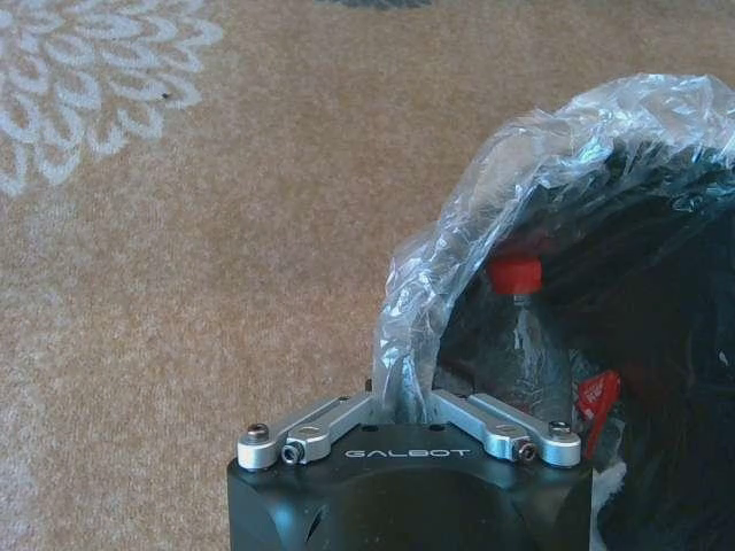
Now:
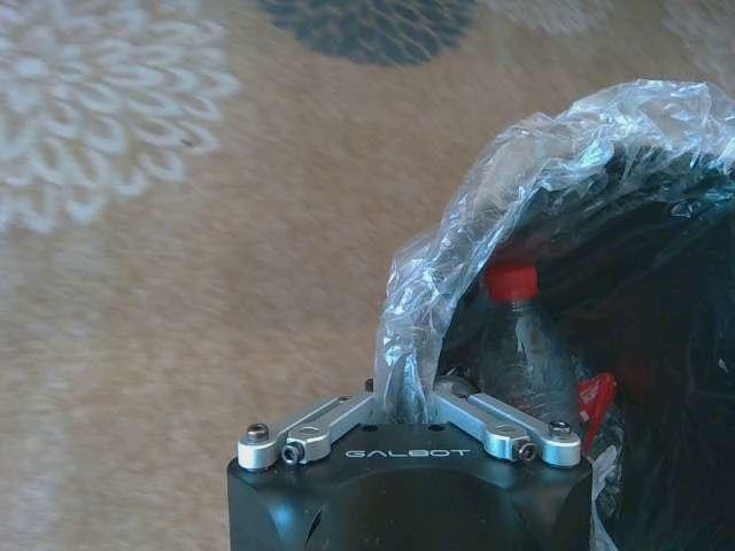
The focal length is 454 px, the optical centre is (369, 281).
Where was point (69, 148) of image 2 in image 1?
[40, 105]
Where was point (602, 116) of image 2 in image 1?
moved
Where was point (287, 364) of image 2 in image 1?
[279, 329]
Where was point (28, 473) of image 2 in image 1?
[4, 447]
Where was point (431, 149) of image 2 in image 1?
[432, 97]
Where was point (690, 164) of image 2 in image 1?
moved
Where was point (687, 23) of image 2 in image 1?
out of view
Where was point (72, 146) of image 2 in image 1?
[43, 102]
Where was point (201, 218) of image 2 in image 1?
[184, 176]
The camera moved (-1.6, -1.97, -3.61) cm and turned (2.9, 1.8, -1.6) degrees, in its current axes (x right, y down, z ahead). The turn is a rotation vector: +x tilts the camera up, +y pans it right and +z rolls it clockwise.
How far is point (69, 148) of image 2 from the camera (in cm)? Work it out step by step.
Same point in image 1: (40, 105)
Lens distortion: small
Corrected for the turn = (40, 105) rotated by (-2.9, -1.8, 1.6) degrees = (29, 118)
Shift in x = 29 − 69 = -40 px
Pixels from centre = 29 − 369 = -340 px
Depth = (focal length × move right − pixels from centre × move ahead) / shift = (454 × (-1.6) − (-340) × (-3.61)) / (-40) = (-726.4 − 1227.4) / (-40) = -1953.8 / (-40) = 48.8 cm
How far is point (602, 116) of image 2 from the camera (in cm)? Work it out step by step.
Same point in image 1: it moved, so can't triangulate
Estimated depth ≈ 17.4 cm
